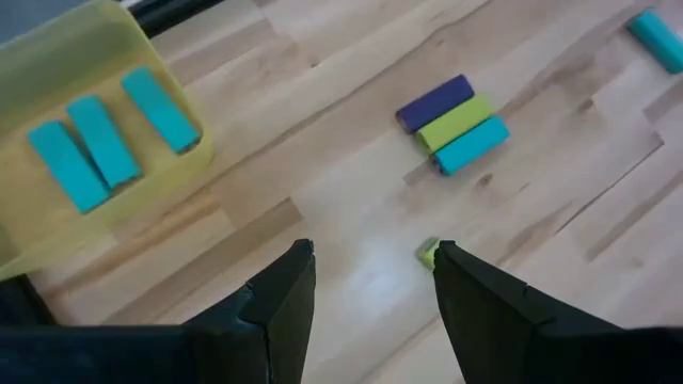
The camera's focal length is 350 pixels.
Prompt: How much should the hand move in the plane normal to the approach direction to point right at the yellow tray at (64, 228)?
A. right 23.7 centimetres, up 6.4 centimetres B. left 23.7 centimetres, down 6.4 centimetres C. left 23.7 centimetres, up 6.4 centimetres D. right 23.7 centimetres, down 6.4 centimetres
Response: B.

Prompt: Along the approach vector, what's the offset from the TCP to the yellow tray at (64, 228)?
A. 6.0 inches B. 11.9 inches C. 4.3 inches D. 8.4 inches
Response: A.

